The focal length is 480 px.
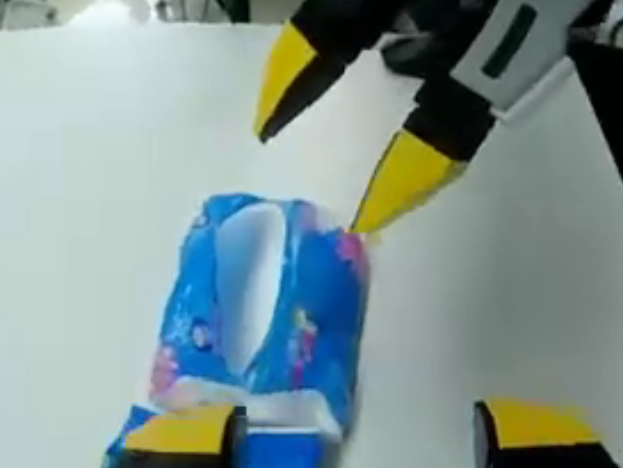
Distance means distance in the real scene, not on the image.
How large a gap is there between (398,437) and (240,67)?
374 millimetres

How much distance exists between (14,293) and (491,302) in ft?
1.080

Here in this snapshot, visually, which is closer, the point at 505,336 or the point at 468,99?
the point at 468,99

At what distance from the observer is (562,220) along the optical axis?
331 mm

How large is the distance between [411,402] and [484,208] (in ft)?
0.526

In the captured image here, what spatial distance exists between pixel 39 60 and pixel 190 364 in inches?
18.88

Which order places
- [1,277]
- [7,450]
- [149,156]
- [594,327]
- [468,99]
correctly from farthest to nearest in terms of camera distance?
[149,156], [1,277], [594,327], [7,450], [468,99]

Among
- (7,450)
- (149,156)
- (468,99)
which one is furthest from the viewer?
(149,156)

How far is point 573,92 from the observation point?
437 millimetres

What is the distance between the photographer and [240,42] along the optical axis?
49.8 centimetres

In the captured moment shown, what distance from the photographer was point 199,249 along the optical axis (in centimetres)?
25.2

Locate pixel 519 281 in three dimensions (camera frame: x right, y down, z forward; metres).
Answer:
(0.138, 0.034, 0.300)

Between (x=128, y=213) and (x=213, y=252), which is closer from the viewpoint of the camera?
(x=213, y=252)

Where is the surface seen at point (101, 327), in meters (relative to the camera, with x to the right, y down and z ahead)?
(-0.135, 0.061, 0.285)

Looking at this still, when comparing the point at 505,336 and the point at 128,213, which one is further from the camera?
the point at 128,213

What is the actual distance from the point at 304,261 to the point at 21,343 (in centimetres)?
20.3

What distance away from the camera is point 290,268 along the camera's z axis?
24.0 centimetres

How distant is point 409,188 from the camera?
6.28 inches

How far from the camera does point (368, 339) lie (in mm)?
281

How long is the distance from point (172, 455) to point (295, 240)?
0.174 m

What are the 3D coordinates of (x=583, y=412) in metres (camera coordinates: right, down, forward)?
(0.157, 0.110, 0.240)

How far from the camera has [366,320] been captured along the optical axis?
288mm

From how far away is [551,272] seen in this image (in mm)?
303
